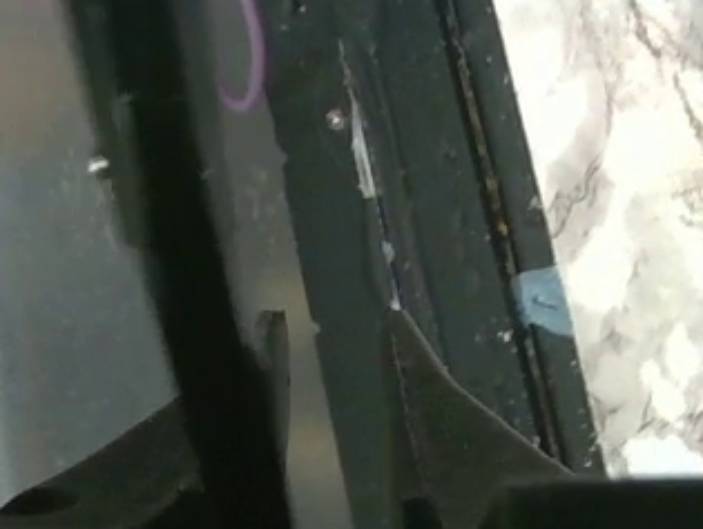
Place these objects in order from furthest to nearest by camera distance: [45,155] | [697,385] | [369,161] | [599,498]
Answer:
[45,155] > [369,161] > [697,385] > [599,498]

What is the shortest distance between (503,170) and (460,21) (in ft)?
0.271

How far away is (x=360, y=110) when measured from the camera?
481 mm

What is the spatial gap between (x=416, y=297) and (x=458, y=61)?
12.5cm

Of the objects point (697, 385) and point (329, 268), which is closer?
point (697, 385)

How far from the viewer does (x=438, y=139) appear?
0.454 metres

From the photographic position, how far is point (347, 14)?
0.486 m

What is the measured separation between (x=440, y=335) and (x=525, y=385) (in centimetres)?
5.2

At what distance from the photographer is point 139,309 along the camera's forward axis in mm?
603

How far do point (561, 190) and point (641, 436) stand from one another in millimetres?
116

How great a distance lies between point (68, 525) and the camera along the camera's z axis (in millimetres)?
64

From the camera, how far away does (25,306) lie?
0.689m

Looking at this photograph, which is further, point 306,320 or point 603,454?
point 306,320

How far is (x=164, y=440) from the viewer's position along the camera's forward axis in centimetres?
9.3

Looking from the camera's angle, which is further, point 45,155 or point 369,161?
point 45,155

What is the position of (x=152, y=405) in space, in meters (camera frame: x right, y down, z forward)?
(-0.133, 0.094, 0.596)

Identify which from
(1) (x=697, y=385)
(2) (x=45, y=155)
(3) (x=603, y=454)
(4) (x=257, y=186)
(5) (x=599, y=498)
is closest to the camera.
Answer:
(5) (x=599, y=498)

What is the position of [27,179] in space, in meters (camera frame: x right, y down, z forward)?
(-0.253, -0.067, 0.686)

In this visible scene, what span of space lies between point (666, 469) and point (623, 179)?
129mm

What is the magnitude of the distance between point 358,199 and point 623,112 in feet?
0.508

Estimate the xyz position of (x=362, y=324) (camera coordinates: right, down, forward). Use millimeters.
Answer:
(6, 33, 483)

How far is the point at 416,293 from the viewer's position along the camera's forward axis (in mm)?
463

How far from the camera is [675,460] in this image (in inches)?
15.01
